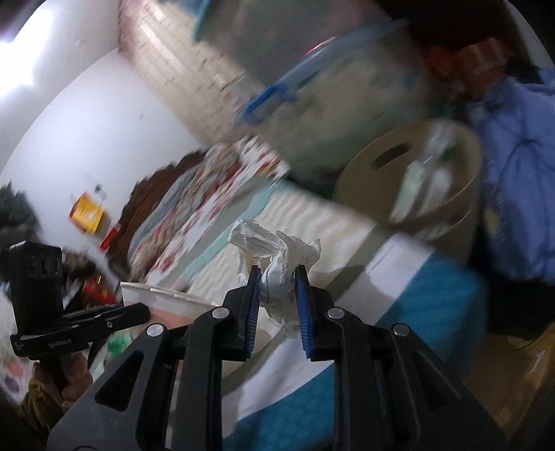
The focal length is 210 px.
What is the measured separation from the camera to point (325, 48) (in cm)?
23.9

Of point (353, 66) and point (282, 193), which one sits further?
point (282, 193)

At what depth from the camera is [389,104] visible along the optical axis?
28.8 centimetres

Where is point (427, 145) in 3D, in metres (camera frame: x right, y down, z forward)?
(0.203, -0.104, 0.222)

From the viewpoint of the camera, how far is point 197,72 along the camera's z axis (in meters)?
1.37

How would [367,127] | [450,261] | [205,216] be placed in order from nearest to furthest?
[450,261], [367,127], [205,216]

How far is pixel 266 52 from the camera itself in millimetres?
374

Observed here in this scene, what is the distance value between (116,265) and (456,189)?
275.0 centimetres

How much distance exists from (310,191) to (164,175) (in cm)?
217.4

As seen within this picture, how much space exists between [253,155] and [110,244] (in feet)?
6.45

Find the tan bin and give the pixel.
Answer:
(375, 173)

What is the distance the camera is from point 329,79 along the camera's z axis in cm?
29.2

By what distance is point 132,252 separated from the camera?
1.81 metres

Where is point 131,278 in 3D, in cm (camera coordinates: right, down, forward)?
(-154.8, 59.4, 182.7)

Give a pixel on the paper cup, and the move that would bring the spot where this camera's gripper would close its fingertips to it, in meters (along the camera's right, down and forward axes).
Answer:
(163,304), offset (-0.102, 0.036, 0.031)

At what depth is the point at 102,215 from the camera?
185.7 cm

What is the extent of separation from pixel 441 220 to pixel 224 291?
11.12 inches

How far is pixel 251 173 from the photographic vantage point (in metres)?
1.12

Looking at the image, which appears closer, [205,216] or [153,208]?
[205,216]

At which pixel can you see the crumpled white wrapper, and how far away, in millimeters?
(274, 250), 125 millimeters
